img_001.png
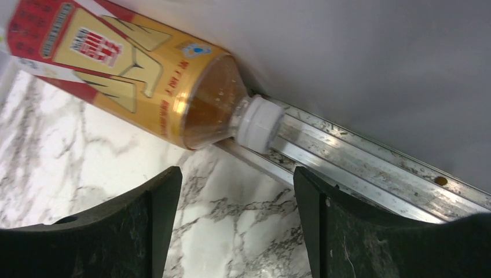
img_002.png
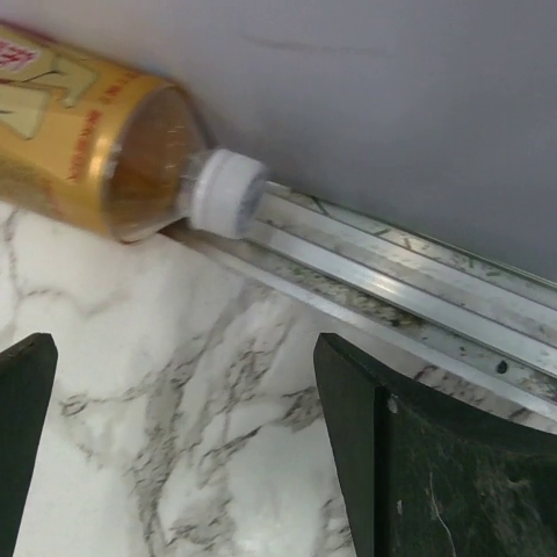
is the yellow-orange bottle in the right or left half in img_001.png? left
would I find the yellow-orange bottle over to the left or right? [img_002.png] left
